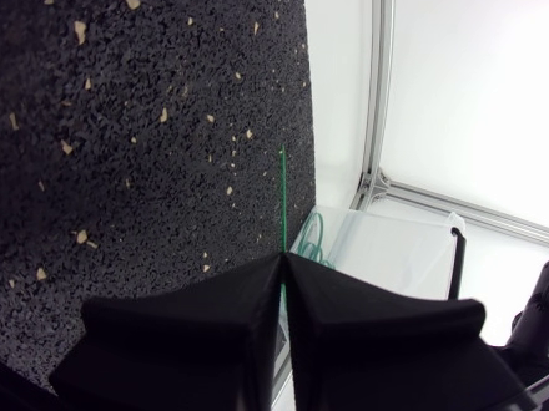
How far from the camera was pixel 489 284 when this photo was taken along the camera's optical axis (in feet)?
1.804

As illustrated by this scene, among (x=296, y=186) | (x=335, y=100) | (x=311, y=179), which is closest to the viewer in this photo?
(x=296, y=186)

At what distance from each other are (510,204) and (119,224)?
0.873 meters

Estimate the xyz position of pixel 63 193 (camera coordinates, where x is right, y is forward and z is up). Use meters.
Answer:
(-0.070, 0.075, 0.002)

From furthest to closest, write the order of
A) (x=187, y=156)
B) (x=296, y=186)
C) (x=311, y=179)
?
(x=311, y=179) → (x=296, y=186) → (x=187, y=156)

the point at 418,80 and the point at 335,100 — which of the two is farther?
the point at 418,80

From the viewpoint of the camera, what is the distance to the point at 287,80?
7.41 inches

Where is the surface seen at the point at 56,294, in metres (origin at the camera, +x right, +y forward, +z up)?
(-0.081, 0.078, -0.035)

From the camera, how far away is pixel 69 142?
0.072m

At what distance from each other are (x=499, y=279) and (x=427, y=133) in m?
0.435

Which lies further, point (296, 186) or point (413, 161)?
point (413, 161)

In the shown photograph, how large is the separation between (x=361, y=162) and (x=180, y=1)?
0.654 m

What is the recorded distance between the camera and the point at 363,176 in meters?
0.739

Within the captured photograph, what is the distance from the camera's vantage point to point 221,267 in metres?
0.185

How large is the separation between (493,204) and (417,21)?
54.1 cm

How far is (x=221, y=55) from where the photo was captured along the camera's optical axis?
0.121m

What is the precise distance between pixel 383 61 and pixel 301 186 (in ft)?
1.280

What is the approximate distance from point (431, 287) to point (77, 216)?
0.273m

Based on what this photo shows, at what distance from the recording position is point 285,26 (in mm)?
159

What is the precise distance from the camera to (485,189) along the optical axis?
610mm

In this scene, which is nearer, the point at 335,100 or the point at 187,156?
the point at 187,156

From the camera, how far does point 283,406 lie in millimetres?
476

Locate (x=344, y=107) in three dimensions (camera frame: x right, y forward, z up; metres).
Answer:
(0.102, 0.387, 0.142)
